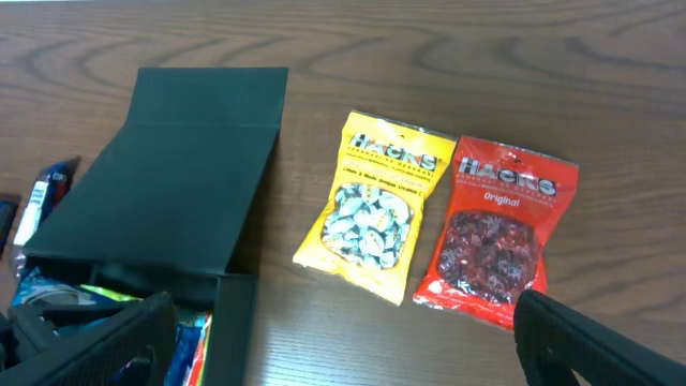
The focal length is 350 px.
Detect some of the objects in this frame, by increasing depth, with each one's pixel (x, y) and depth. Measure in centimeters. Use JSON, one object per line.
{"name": "red candy bag", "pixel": [506, 202], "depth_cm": 31.6}
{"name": "yellow candy bag", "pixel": [367, 232], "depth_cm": 33.2}
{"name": "dark blue wrapped packet", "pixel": [54, 182], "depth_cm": 40.0}

